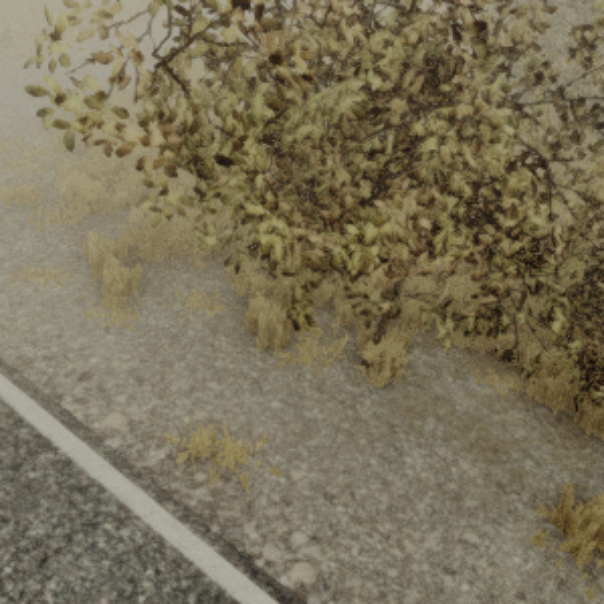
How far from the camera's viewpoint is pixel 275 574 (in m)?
4.19

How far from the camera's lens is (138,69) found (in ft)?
11.1

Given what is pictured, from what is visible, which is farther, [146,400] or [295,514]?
[146,400]

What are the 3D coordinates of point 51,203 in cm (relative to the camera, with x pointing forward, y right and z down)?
(826, -320, -124)

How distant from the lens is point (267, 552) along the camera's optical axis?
434cm

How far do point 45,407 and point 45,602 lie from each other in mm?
1770

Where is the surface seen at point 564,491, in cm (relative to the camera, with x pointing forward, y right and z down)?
(482, 196, 143)

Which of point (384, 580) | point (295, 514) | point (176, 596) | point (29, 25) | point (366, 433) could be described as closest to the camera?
point (176, 596)

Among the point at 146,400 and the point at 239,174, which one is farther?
the point at 146,400

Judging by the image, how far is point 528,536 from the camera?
475 cm

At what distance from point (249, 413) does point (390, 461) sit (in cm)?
125

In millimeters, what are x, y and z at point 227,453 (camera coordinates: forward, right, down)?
(4858, -570, 1159)

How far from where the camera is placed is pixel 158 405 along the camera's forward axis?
545 centimetres

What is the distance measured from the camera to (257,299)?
6.42 metres

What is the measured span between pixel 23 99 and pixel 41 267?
6.34 m

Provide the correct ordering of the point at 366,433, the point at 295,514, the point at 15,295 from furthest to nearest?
the point at 15,295 > the point at 366,433 > the point at 295,514

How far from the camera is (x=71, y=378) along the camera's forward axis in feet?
18.3

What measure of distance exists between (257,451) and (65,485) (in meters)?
1.47

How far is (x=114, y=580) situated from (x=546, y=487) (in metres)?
3.38

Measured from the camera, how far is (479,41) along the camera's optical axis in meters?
3.26

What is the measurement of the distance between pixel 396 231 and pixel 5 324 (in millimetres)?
4072

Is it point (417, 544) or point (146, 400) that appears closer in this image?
point (417, 544)

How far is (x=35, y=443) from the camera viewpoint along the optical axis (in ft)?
15.5
